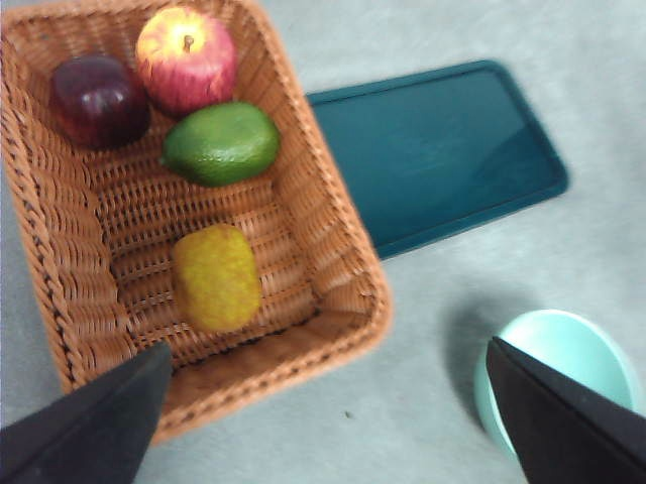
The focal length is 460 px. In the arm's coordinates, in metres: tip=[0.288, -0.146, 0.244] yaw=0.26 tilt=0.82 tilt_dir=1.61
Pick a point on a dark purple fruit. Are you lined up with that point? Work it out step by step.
Dark purple fruit: pixel (100, 100)
Where the gripper would land, going straight down: (260, 416)
Offset right in the picture ≈ -0.122 m
Offset up in the picture ≈ 0.184 m
Picture right, in the arm's axes = (cos(yaw), sin(yaw)) = (cos(0.26), sin(0.26)) = (0.966, 0.257)
Picture up, in the arm's axes = (-sin(yaw), cos(yaw)) = (-0.257, 0.966)
Move = offset right × picture right + offset up × picture up = -0.122 × (0.966, 0.257) + 0.184 × (-0.257, 0.966) = (-0.165, 0.146) m
Target = tip + move = (0.288, -0.146) + (-0.165, 0.146) = (0.123, 0.000) m
Length of the move = √((-0.165)² + 0.146²) = 0.220 m
Lined up (within 0.02 m)? 0.220 ≥ 0.02, so no
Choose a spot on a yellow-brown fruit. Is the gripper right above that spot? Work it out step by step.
Yellow-brown fruit: pixel (217, 277)
Where the gripper would land, going straight down: (260, 416)
Offset right in the picture ≈ -0.038 m
Offset up in the picture ≈ 0.075 m
Picture right, in the arm's axes = (cos(yaw), sin(yaw)) = (cos(0.26), sin(0.26)) = (0.966, 0.257)
Picture up, in the arm's axes = (-sin(yaw), cos(yaw)) = (-0.257, 0.966)
Move = offset right × picture right + offset up × picture up = -0.038 × (0.966, 0.257) + 0.075 × (-0.257, 0.966) = (-0.056, 0.063) m
Target = tip + move = (0.288, -0.146) + (-0.056, 0.063) = (0.232, -0.083) m
Length of the move = √((-0.056)² + 0.063²) = 0.084 m
Lined up (within 0.02 m)? 0.084 ≥ 0.02, so no
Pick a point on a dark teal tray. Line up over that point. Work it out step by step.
Dark teal tray: pixel (435, 152)
Where the gripper would land, going straight down: (260, 416)
Offset right in the picture ≈ 0.149 m
Offset up in the picture ≈ 0.236 m
Picture right, in the arm's axes = (cos(yaw), sin(yaw)) = (cos(0.26), sin(0.26)) = (0.966, 0.257)
Picture up, in the arm's axes = (-sin(yaw), cos(yaw)) = (-0.257, 0.966)
Move = offset right × picture right + offset up × picture up = 0.149 × (0.966, 0.257) + 0.236 × (-0.257, 0.966) = (0.083, 0.266) m
Target = tip + move = (0.288, -0.146) + (0.083, 0.266) = (0.371, 0.120) m
Length of the move = √(0.083² + 0.266²) = 0.279 m
Lined up to begin with (within 0.02 m)? 0.279 ≥ 0.02, so no
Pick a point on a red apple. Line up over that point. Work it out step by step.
Red apple: pixel (187, 46)
Where the gripper would land, going straight down: (260, 416)
Offset right in the picture ≈ -0.073 m
Offset up in the picture ≈ 0.228 m
Picture right, in the arm's axes = (cos(yaw), sin(yaw)) = (cos(0.26), sin(0.26)) = (0.966, 0.257)
Picture up, in the arm's axes = (-sin(yaw), cos(yaw)) = (-0.257, 0.966)
Move = offset right × picture right + offset up × picture up = -0.073 × (0.966, 0.257) + 0.228 × (-0.257, 0.966) = (-0.129, 0.201) m
Target = tip + move = (0.288, -0.146) + (-0.129, 0.201) = (0.159, 0.055) m
Length of the move = √((-0.129)² + 0.201²) = 0.239 m
Lined up to begin with (within 0.02 m)? 0.239 ≥ 0.02, so no
